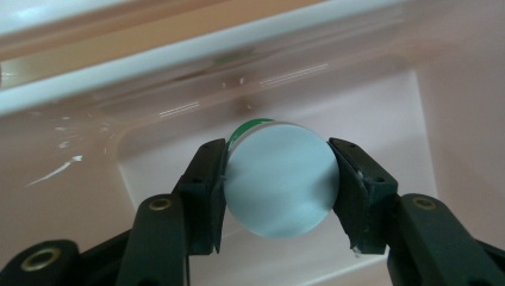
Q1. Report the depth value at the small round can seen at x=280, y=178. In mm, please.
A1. Depth: 89 mm.

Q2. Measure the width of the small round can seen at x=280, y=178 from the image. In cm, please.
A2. I'd estimate 4.0 cm.

